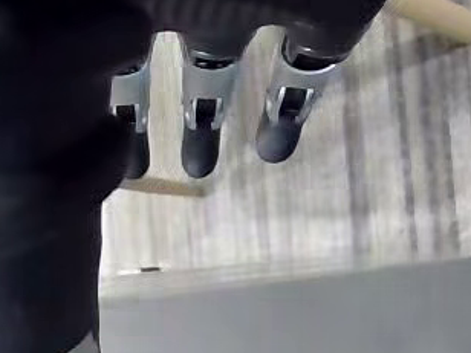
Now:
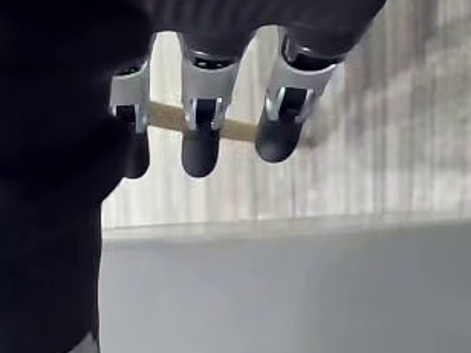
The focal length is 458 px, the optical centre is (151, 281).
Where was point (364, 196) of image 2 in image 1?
[251, 243]
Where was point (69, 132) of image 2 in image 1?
on the gripper
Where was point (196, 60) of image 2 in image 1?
on the gripper
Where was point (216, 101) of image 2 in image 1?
on the gripper
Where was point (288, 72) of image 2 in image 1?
on the gripper
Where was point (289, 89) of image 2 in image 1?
on the gripper
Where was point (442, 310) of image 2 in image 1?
out of view
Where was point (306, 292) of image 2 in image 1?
out of view
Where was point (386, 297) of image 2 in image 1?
out of view
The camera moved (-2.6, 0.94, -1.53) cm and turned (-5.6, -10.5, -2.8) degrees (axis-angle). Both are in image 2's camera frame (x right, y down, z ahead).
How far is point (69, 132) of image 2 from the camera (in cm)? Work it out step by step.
Same point in image 1: it moves with the camera, so can't triangulate
Depth by eye ≈ 4.7 cm
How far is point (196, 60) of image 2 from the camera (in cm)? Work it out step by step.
Same point in image 1: it moves with the camera, so can't triangulate
Depth by eye ≈ 13.8 cm
